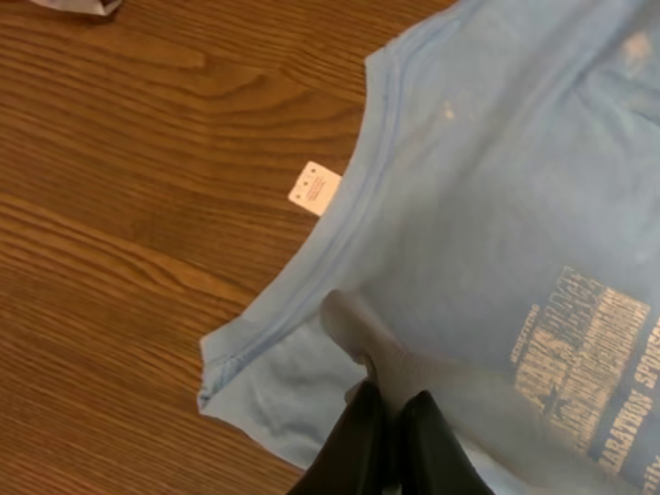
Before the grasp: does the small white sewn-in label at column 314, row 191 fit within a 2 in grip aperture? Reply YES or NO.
YES
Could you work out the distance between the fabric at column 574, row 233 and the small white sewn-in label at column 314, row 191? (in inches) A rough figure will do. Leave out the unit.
6
